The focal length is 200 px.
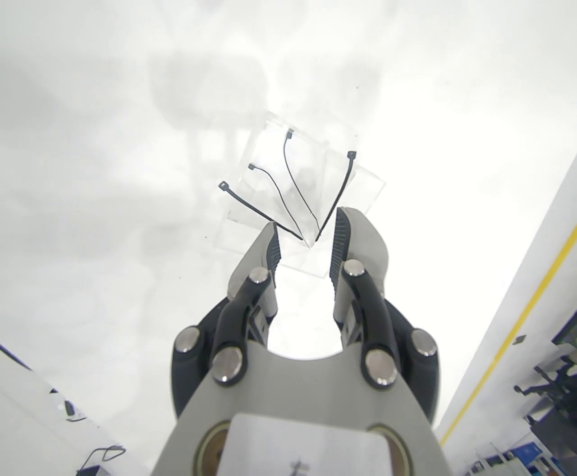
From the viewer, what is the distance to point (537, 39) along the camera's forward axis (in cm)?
16.5

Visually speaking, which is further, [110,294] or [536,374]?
[536,374]

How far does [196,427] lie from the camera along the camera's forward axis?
4.6cm

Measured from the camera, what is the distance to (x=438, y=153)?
0.617 ft

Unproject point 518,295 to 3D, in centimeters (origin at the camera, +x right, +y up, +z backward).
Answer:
(158.1, -54.5, -149.9)

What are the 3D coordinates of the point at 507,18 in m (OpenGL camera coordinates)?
(0.157, 0.158, -0.154)

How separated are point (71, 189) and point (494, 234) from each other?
41.2 centimetres

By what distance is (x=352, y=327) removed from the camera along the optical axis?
74mm

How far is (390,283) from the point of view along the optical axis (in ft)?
0.81

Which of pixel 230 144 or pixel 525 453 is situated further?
pixel 525 453

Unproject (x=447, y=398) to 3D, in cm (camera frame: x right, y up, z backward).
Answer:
(30.1, -37.4, -42.8)

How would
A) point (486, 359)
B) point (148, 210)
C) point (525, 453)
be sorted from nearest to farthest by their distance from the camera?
point (148, 210) → point (486, 359) → point (525, 453)

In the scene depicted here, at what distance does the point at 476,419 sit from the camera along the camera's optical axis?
94.51 inches

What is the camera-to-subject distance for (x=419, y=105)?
167 millimetres

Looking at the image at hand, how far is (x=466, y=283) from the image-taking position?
0.28m

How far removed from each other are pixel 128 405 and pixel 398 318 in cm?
35.8

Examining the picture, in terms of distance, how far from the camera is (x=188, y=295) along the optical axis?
0.20 metres

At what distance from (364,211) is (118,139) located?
0.654ft

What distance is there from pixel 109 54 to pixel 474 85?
0.26 meters

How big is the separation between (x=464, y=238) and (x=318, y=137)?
0.21 metres

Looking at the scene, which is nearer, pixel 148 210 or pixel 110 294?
pixel 148 210

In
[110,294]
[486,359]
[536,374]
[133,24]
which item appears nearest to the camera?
[133,24]

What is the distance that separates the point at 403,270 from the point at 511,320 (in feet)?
7.23
